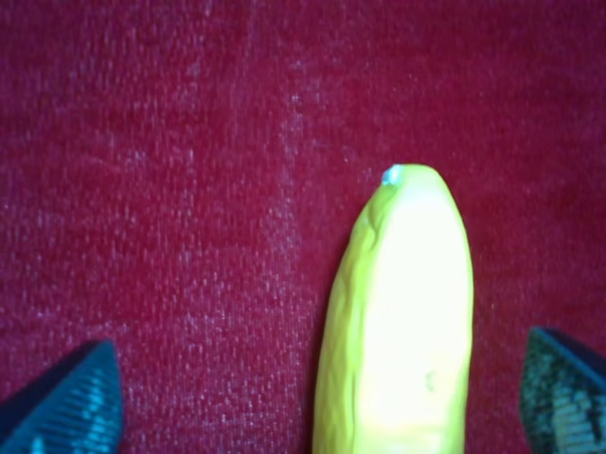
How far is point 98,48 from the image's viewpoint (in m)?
0.158

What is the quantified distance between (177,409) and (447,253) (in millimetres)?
81

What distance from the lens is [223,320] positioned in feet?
0.517

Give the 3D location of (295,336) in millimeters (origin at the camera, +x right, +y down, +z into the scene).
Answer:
(-3, 30, 161)

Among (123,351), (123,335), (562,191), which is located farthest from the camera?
(562,191)

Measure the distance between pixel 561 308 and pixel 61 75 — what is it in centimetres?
15.8

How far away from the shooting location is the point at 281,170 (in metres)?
0.164

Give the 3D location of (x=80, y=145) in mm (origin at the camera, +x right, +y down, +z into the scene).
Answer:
(-60, -22, 155)

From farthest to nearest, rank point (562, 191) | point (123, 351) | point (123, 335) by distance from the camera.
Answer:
point (562, 191) → point (123, 335) → point (123, 351)

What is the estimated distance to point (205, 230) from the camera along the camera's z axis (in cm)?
15.9

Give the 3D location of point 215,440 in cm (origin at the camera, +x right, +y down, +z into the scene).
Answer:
(-2.4, 5.7, 15.5)

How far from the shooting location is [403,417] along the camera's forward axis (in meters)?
0.126

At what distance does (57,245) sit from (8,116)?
0.036 m

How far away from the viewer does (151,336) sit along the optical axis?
0.154 metres

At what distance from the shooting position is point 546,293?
17.5 centimetres

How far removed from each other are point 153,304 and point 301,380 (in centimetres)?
4.5

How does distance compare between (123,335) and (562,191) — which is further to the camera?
(562,191)

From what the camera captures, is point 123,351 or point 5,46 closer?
point 123,351

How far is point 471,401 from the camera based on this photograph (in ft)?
0.550

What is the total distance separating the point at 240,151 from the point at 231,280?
0.036 meters

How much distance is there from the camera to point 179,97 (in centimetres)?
16.0

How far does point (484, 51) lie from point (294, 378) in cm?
11.3

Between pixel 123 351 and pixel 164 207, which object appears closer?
pixel 123 351
